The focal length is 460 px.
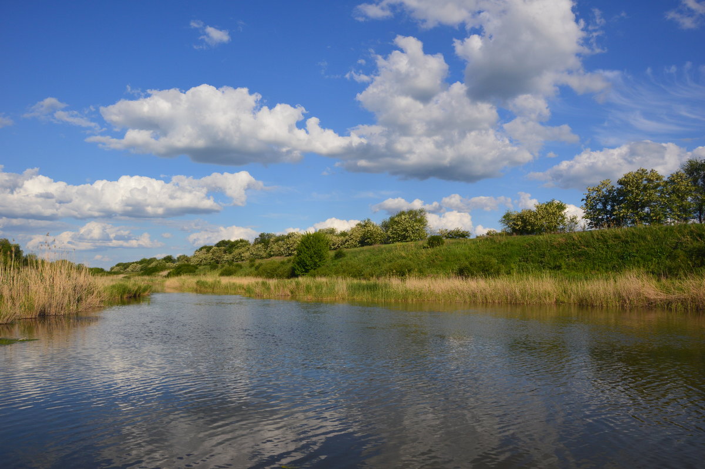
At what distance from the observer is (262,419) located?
5617mm

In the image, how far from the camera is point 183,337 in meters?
12.4

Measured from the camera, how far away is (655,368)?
324 inches

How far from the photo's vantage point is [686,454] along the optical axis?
15.1 feet

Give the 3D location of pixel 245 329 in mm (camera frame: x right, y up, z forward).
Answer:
(-3254, -2879, 13984)

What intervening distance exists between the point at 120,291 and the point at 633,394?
2791cm

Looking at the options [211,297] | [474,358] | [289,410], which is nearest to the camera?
[289,410]

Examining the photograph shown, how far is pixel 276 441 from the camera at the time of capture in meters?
4.90

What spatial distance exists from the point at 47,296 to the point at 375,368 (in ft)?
46.0

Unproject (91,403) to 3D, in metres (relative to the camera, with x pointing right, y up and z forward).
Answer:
(-3.55, -2.29, 6.26)

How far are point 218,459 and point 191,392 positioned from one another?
259 cm

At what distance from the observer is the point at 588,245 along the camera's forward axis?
36500mm

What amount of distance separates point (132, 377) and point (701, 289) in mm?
18872

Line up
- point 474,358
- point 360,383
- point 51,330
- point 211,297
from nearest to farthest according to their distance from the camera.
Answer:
point 360,383 → point 474,358 → point 51,330 → point 211,297

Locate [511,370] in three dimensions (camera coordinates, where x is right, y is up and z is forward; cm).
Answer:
(282, -241, 816)

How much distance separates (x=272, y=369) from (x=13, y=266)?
13.0 metres

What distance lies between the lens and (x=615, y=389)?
693 cm

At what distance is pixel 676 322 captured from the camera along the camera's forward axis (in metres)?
14.1

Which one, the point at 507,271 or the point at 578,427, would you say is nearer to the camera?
the point at 578,427

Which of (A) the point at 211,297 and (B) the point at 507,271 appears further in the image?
(B) the point at 507,271

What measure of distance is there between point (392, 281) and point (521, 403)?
20916 millimetres

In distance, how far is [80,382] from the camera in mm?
7379

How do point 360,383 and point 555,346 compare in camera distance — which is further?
point 555,346
